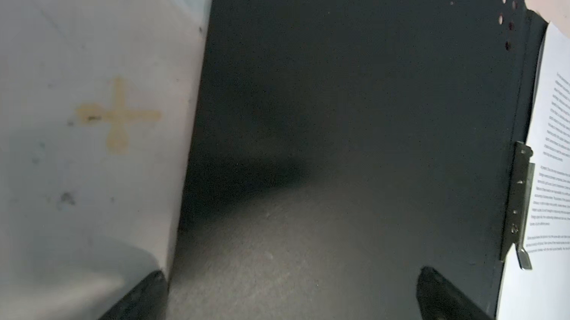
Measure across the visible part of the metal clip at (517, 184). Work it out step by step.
True size ~ 9.9 cm
Edges: (516, 253), (519, 141)
Apparent size = sqrt((519 - 516)**2 + (253 - 141)**2) = 112 px
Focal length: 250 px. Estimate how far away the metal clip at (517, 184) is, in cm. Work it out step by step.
Distance = focal length * true size / apparent size = 250 * 9.9 / 112 = 22.1 cm
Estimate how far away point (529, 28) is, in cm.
23.0
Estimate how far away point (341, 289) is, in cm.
13.5
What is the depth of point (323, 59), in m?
0.123
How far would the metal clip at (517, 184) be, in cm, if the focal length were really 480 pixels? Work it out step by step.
Distance = focal length * true size / apparent size = 480 * 9.9 / 112 = 42.4 cm
